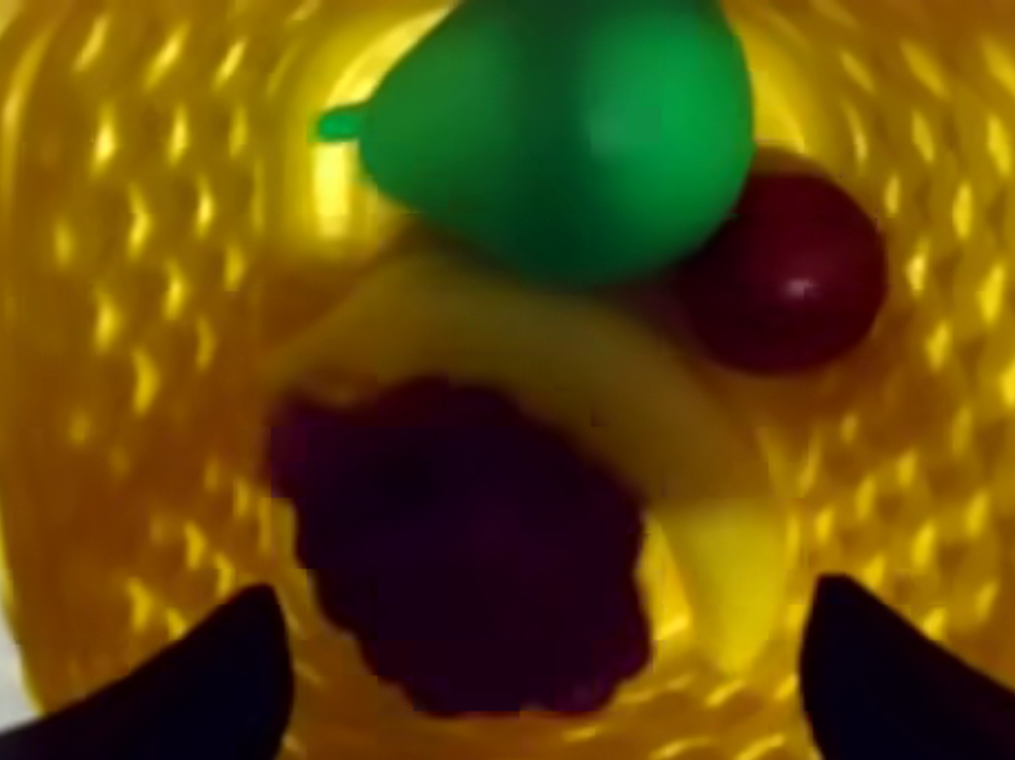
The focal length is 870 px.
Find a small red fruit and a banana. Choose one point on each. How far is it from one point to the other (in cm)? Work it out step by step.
Small red fruit: at (789, 267), depth ≈ 16.4 cm
Banana: at (698, 512), depth ≈ 19.0 cm
Offset across the image ≈ 5.2 cm
Depth offset = 19.0 - 16.4 = 2.6 cm
Total distance = √(offset across the image² + depth offset²) = √(5.2² + 2.6²) = 5.8 cm
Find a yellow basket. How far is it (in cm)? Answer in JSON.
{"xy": [54, 445], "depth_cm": 11.5}
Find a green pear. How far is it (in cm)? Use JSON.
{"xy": [554, 125], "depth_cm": 13.4}
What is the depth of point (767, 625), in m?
0.21
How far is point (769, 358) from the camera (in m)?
0.18
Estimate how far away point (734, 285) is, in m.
0.17
